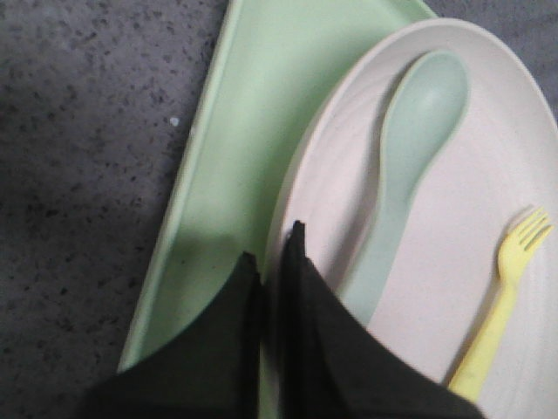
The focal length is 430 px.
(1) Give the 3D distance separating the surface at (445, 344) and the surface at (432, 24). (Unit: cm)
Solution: 14.3 cm.
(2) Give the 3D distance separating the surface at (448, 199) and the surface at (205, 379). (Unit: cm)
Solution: 17.7 cm.
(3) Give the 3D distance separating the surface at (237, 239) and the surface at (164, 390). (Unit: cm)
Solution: 9.2 cm.
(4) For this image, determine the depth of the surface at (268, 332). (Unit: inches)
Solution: 4.5 in.
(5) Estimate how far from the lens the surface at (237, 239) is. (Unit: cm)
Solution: 14.8 cm.
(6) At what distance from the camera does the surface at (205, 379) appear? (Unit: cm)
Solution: 6.1 cm.
